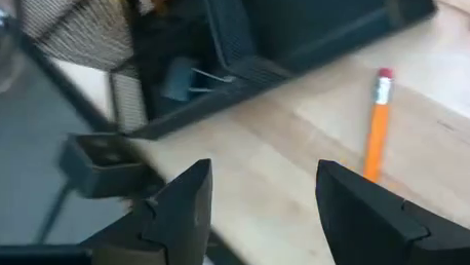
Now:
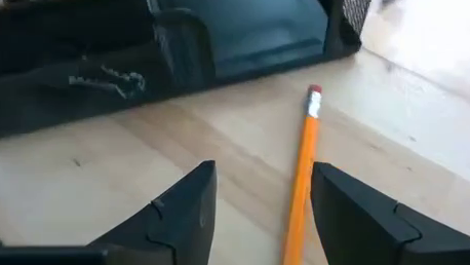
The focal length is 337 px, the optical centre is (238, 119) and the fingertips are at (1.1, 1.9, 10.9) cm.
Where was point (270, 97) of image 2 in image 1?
[344, 79]
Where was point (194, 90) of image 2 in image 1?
[279, 82]
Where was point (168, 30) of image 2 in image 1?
[237, 77]
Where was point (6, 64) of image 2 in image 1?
[153, 79]
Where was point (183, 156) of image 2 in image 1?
[280, 142]
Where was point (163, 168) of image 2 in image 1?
[268, 154]
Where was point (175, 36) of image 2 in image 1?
[242, 79]
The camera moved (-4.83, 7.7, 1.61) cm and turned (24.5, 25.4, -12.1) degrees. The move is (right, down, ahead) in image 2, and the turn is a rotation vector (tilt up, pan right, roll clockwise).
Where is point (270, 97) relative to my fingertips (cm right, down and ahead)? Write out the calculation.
Same point in image 1: (344, 79)
Lens distortion: small
Corrected for the turn = (344, 79) rotated by (-24.5, -25.4, 12.1) degrees = (181, 234)
Disparity in y = 234 - 97 = 137 px
Pixels from centre = 234 - 119 = 115 px
Depth = (focal length * move down - pixels from centre * move ahead) / disparity = (337 * 7.7 - 115 * 1.61) / 137 = (2594.9 - 185.15) / 137 = 2409.75 / 137 = 17.6 cm
Right of the camera = (x - centre x) * depth / focal length = (270 - 238) * 17.6 / 337 = 1.7 cm
Down from the camera = (y - centre y) * depth / focal length = (97 - 119) * 17.6 / 337 = -1.1 cm
From the fingertips = (right, down, depth) - fingertips = (1.7, -1.1, 17.6) - (1.1, 1.9, 10.9) = (0.6, -3.0, 6.7) cm
If I closed now, would that point be between the fingertips? no
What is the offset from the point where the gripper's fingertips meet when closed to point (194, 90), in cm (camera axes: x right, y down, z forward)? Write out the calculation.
Same point in image 1: (279, 82)
Lens distortion: small
Corrected for the turn = (279, 82) rotated by (-24.5, -25.4, 12.1) degrees = (113, 226)
Disparity in y = 226 - 90 = 136 px
Pixels from centre = 226 - 119 = 107 px
Depth = (focal length * move down - pixels from centre * move ahead) / disparity = (337 * 7.7 - 107 * 1.61) / 136 = (2594.9 - 172.27) / 136 = 2422.63 / 136 = 17.8 cm
Right of the camera = (x - centre x) * depth / focal length = (194 - 238) * 17.8 / 337 = -2.3 cm
Down from the camera = (y - centre y) * depth / focal length = (90 - 119) * 17.8 / 337 = -1.5 cm
From the fingertips = (right, down, depth) - fingertips = (-2.3, -1.5, 17.8) - (1.1, 1.9, 10.9) = (-3.4, -3.4, 6.9) cm
If I closed now, would that point be between the fingertips? no
